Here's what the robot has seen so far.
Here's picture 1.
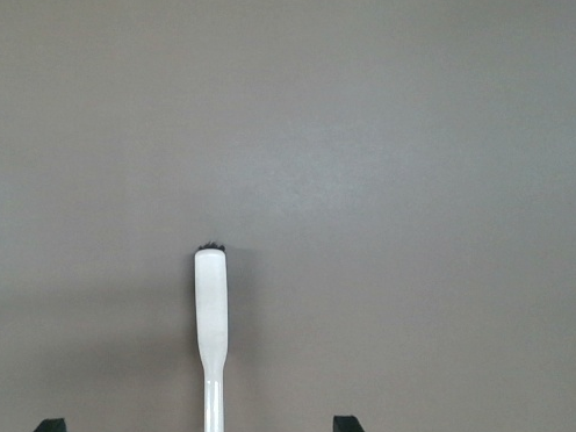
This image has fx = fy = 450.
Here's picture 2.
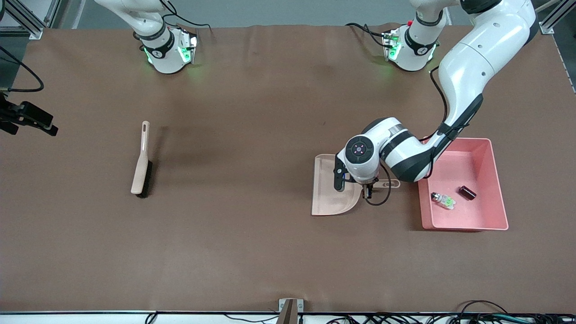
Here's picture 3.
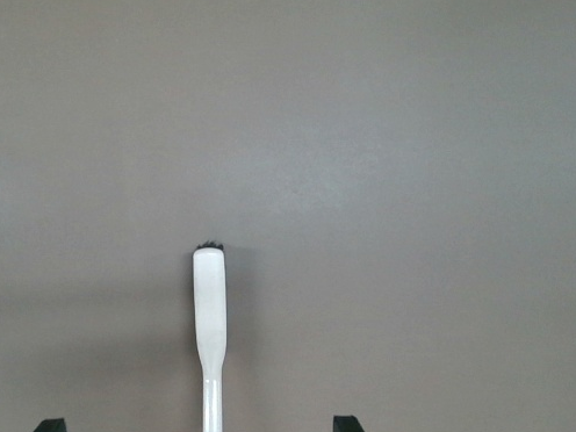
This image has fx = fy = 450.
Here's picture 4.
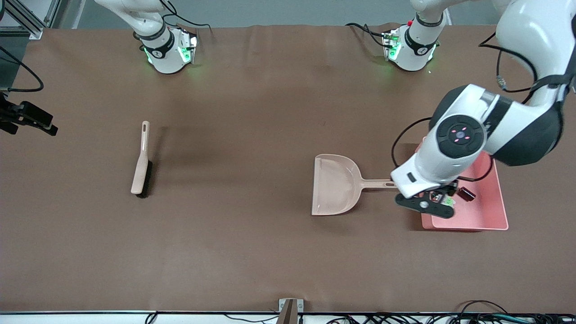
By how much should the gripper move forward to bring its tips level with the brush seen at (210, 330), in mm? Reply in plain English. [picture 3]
Ignoring sideways offset, the brush seen at (210, 330) is ahead of the fingertips along the gripper's axis by 388 mm.
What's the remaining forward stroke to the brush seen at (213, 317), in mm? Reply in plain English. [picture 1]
The fingertips would draw even with the brush seen at (213, 317) after a forward move of 389 mm.
